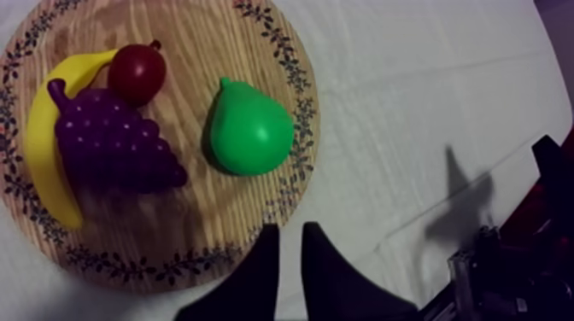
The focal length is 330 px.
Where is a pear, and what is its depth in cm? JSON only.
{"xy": [250, 129], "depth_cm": 24.9}
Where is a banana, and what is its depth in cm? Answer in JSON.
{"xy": [39, 145], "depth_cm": 20.4}
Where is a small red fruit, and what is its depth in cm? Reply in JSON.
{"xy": [137, 72], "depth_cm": 23.0}
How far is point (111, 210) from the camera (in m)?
0.257
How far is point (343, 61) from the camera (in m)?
0.373
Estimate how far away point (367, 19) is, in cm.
39.7
